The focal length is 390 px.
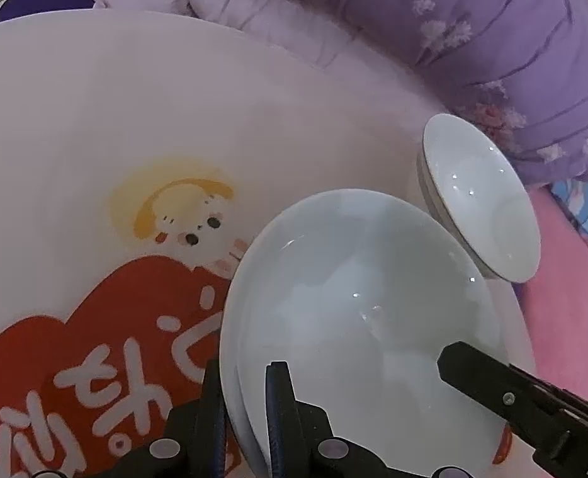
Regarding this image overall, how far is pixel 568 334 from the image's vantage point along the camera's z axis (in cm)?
57.3

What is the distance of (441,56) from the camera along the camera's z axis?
38.8 cm

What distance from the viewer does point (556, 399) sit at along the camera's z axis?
0.12 meters

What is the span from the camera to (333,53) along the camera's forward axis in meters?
0.48

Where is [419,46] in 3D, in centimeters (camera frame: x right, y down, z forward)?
(14.3, -21.4, 38.8)

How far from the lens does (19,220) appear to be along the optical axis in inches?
5.08

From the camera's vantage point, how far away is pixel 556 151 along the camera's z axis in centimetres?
40.8

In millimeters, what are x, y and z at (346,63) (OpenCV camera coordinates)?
(73, -229, 482)

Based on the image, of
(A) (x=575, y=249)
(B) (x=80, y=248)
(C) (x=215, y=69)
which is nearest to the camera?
(B) (x=80, y=248)

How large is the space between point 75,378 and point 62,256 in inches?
1.86

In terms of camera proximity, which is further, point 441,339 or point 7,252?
point 441,339

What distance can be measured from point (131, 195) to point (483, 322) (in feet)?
0.52

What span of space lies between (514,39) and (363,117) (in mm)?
238

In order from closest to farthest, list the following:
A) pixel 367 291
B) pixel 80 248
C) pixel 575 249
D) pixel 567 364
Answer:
pixel 80 248
pixel 367 291
pixel 567 364
pixel 575 249

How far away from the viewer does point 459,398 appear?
0.15 m

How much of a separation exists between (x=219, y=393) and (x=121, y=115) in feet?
0.47

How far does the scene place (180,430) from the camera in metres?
0.08

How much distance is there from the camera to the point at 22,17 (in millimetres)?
170

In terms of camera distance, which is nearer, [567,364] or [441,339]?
[441,339]

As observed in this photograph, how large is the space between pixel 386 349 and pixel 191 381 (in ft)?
0.28

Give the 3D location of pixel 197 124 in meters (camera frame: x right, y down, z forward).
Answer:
(-0.047, -0.059, 0.192)

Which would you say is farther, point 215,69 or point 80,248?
point 215,69

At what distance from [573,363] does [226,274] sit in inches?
26.93
